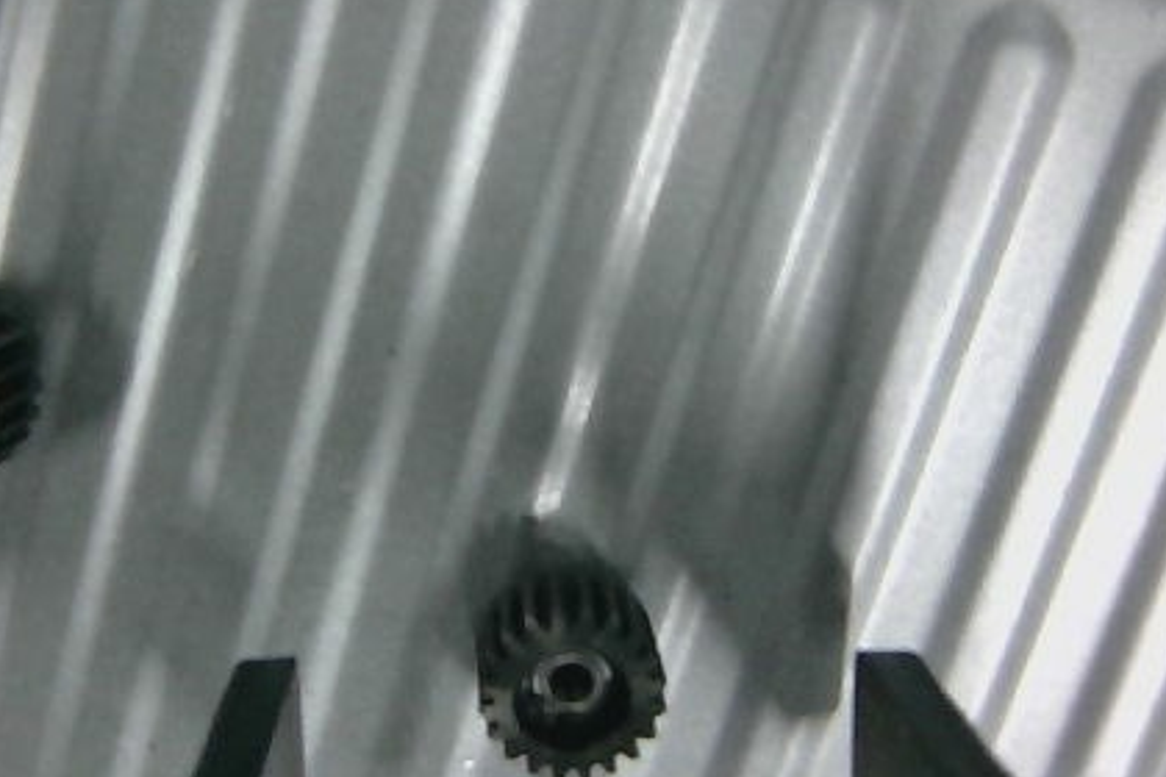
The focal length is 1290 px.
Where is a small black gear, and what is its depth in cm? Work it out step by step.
Location: (567, 645)
Endpoints: (571, 553), (571, 770)
Apparent span = 770 - 553 = 217 px
Physical span ≈ 2.4 cm
Distance = focal length × physical span / apparent span = 1290 × 2.4 / 217 = 14.3 cm
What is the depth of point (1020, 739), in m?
0.158
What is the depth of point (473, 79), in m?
0.144
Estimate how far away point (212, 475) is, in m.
0.153
